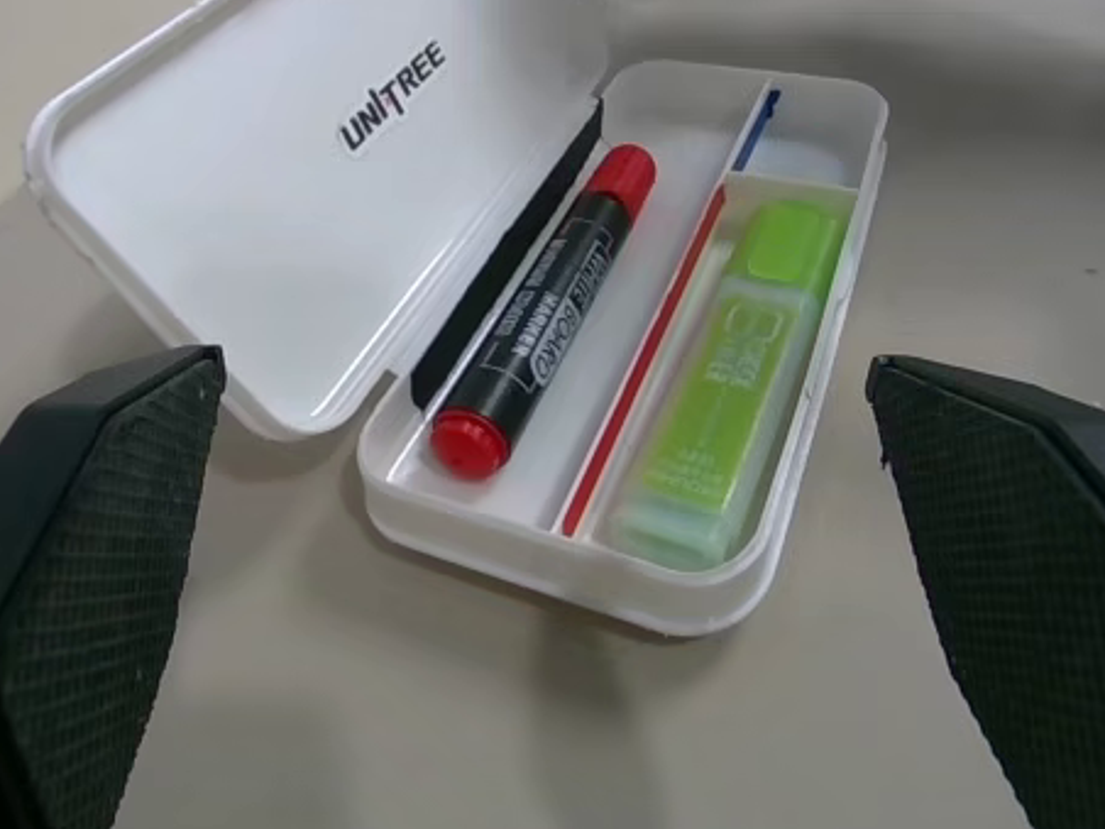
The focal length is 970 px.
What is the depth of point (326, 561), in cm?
20.9
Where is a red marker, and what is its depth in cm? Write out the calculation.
Position in the image: (546, 311)
Endpoints: (516, 294), (578, 328)
Apparent span = sqrt((578 - 516)^2 + (328 - 294)^2) = 71 px
True span ≈ 1.8 cm
Distance from the camera = focal length * true span / apparent span = 970 * 1.8 / 71 = 24.6 cm
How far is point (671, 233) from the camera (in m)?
0.276
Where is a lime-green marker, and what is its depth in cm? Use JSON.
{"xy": [737, 377], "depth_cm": 20.8}
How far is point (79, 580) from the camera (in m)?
0.068
